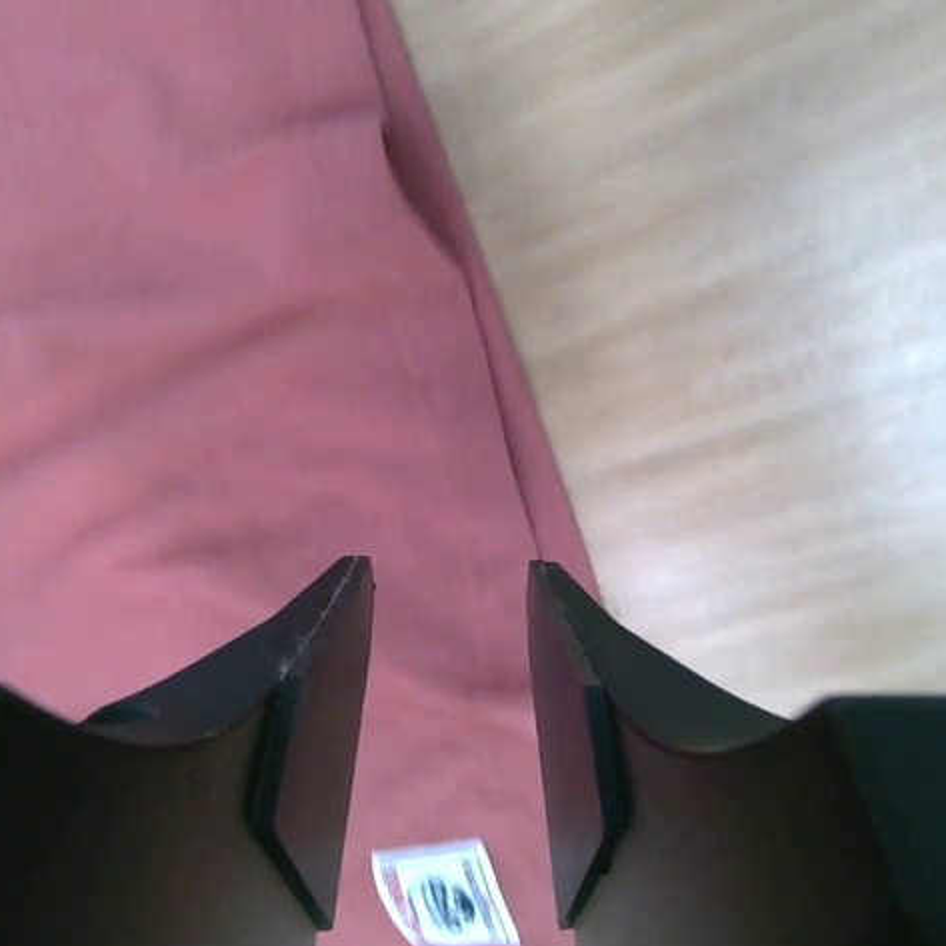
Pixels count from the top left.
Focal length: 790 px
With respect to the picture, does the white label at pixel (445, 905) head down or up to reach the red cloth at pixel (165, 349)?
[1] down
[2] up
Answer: 2
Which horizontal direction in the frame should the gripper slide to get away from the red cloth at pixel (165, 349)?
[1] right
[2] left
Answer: 1
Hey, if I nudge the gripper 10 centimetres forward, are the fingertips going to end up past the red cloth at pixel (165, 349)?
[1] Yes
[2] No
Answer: 1
